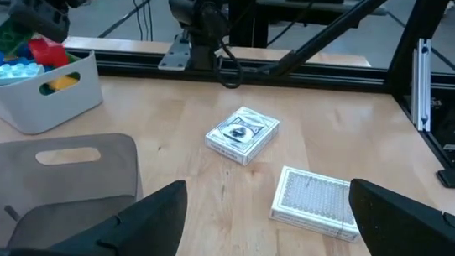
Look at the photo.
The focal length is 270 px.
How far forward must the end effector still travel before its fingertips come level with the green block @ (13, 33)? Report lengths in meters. approximately 0.293 meters
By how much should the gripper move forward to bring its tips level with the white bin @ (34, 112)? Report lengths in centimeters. approximately 25.1 centimeters
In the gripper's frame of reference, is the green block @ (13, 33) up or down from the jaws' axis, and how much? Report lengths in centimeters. up 6.8 centimeters
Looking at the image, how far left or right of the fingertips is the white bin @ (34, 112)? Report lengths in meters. left 0.285 meters
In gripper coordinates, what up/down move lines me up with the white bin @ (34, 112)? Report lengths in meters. down 0.031 meters
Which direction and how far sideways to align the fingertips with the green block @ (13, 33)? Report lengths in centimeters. left 31.9 centimeters
